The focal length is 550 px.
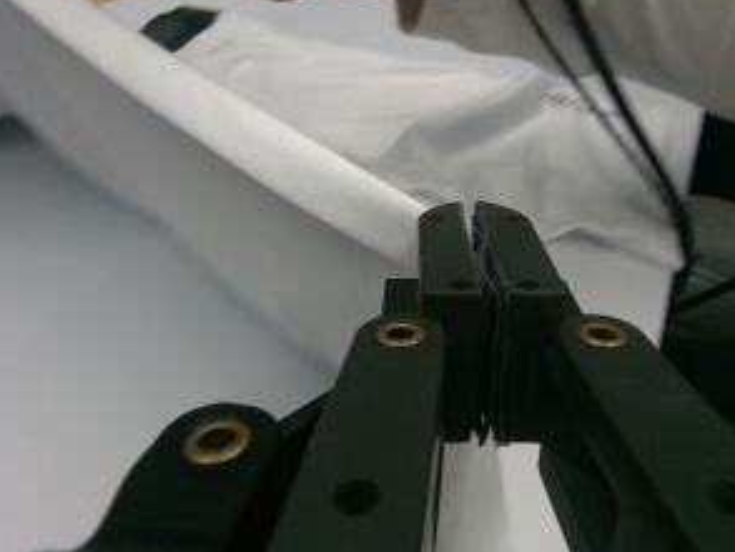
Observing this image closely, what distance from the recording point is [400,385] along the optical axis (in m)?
0.067

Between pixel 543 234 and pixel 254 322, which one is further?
pixel 543 234

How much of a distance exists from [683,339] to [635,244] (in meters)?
0.132

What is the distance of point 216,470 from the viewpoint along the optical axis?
0.059 m

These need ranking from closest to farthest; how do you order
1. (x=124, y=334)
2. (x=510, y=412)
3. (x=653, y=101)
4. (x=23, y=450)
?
1. (x=510, y=412)
2. (x=23, y=450)
3. (x=124, y=334)
4. (x=653, y=101)

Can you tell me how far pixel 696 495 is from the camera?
47 millimetres

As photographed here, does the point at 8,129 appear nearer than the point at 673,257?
No

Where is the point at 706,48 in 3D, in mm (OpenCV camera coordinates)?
(153, -103, 228)

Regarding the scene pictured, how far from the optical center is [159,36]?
42.6cm

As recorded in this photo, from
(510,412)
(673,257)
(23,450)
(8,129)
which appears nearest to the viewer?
(510,412)

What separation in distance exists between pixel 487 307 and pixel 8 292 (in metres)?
0.244

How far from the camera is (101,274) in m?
0.267

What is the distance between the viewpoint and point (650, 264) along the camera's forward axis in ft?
0.949

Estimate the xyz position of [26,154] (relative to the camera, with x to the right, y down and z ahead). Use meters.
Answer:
(-0.192, -0.069, 0.331)

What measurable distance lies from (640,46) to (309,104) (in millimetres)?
227

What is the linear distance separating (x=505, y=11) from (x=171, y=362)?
0.205 meters

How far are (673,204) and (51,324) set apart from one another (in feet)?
1.120

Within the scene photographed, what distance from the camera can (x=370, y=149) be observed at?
35.2 centimetres

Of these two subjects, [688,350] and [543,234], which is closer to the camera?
[543,234]

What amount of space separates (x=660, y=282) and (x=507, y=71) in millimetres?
260

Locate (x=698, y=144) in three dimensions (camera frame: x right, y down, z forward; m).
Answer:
(0.257, -0.102, 0.394)

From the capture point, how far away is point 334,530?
4.9cm

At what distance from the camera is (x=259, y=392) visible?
224 mm
